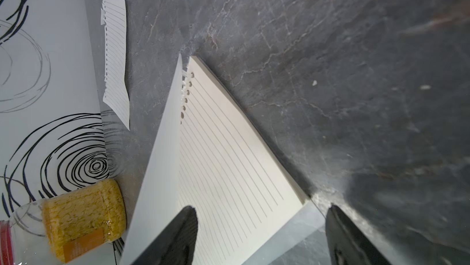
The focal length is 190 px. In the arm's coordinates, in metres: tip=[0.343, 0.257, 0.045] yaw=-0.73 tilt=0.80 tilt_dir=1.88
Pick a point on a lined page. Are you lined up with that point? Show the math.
Lined page: pixel (116, 96)
Where the gripper would land if lowered straight down: (297, 189)
Error right in the image ~ -0.414 m
Error up in the image ~ 0.036 m
Image right, in the arm's axes = (cos(yaw), sin(yaw)) = (cos(-0.73), sin(-0.73)) = (0.745, -0.667)
Image up, in the arm's axes = (-sin(yaw), cos(yaw)) = (0.667, 0.745)
Move = error right * image right + error up * image up = -0.414 * (0.745, -0.667) + 0.036 * (0.667, 0.745) = (-0.284, 0.303) m
Goal = tip + move = (0.343, 0.257) + (-0.284, 0.303) = (0.059, 0.560) m
Distance to move = sqrt((-0.284)**2 + 0.303**2) = 0.415 m
Lined up (within 0.02 m)? 0.415 >= 0.02, so no
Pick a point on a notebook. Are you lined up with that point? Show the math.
Notebook: pixel (214, 168)
Where the gripper would land if lowered straight down: (297, 189)
Error right in the image ~ -0.086 m
Error up in the image ~ -0.012 m (measured parallel to the ground, though from here the point appears above the landing spot)
Image right, in the arm's axes = (cos(yaw), sin(yaw)) = (cos(-0.73), sin(-0.73)) = (0.745, -0.667)
Image up, in the arm's axes = (-sin(yaw), cos(yaw)) = (0.667, 0.745)
Move = error right * image right + error up * image up = -0.086 * (0.745, -0.667) + (-0.012) * (0.667, 0.745) = (-0.072, 0.048) m
Goal = tip + move = (0.343, 0.257) + (-0.072, 0.048) = (0.271, 0.305) m
Distance to move = sqrt((-0.072)**2 + 0.048**2) = 0.087 m
Lined up (within 0.02 m)? 0.087 >= 0.02, so no
